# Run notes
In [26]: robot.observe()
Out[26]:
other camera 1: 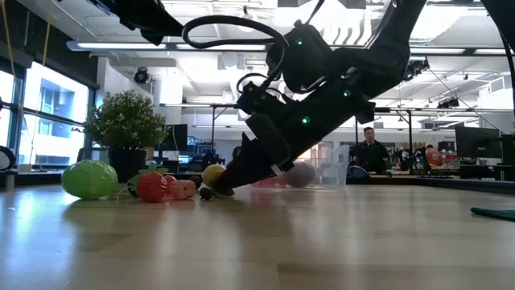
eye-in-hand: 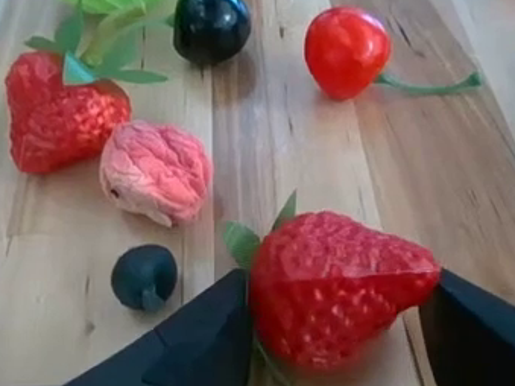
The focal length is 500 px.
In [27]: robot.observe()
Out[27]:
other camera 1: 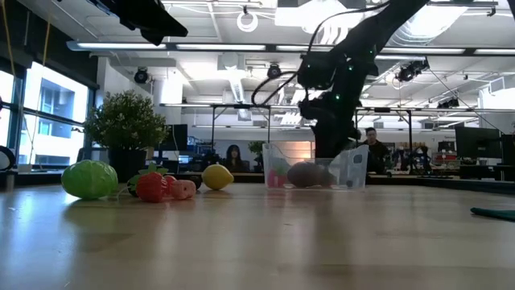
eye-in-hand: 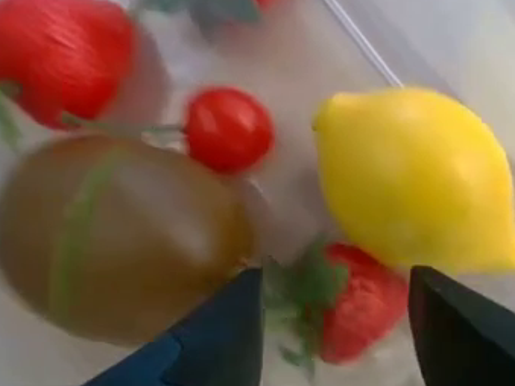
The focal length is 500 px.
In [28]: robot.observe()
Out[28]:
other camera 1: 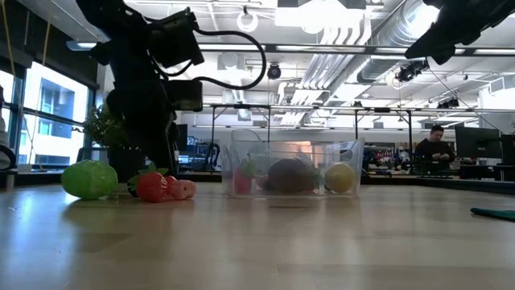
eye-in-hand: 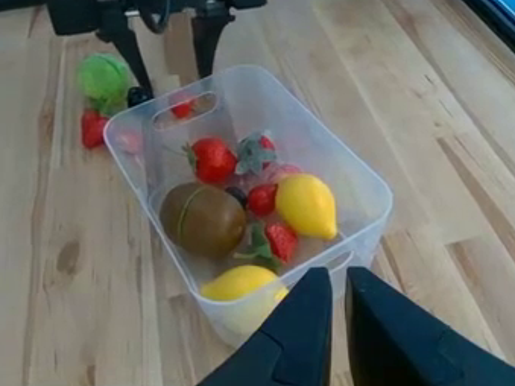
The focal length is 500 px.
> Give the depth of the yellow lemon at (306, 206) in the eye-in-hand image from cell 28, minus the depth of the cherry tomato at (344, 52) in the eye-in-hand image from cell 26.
190 mm.
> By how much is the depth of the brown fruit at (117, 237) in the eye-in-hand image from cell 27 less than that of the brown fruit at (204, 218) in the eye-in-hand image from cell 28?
243 mm.
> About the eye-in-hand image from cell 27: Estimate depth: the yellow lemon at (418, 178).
110 mm.
